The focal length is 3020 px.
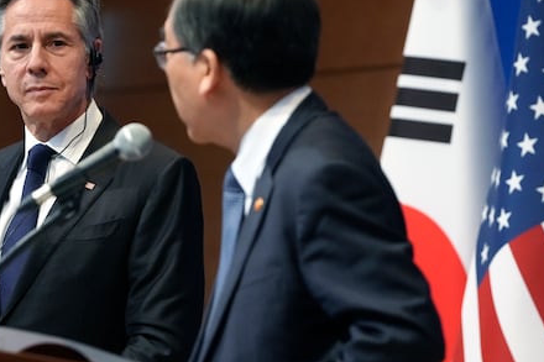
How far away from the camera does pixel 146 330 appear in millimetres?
6292

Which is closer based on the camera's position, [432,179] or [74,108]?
[74,108]

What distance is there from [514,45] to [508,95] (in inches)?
17.8

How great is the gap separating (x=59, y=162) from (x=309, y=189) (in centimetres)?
258

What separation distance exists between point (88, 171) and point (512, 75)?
146 inches

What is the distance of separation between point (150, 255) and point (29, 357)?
2490 mm

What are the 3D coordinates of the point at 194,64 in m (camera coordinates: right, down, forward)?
(-0.12, -0.17, 4.51)

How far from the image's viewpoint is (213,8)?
4452 millimetres

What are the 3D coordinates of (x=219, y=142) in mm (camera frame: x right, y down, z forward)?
(-80, -58, 4597)

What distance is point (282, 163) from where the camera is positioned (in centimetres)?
444

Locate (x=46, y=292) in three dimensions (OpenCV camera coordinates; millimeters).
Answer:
(-479, 236, 6405)

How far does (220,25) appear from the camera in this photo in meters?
4.44

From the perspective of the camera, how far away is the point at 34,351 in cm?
440

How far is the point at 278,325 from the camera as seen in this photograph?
14.2 ft

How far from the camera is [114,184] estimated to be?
6.60 meters

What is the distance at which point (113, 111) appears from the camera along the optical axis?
59.0 feet

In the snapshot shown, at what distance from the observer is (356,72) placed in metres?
15.7

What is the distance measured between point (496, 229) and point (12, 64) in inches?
71.4

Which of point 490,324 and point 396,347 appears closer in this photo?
point 396,347

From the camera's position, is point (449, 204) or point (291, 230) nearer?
point (291, 230)

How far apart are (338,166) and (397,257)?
0.17m

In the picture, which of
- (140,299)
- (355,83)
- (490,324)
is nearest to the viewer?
(140,299)

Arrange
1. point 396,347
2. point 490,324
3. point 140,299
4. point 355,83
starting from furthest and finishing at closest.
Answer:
point 355,83, point 490,324, point 140,299, point 396,347
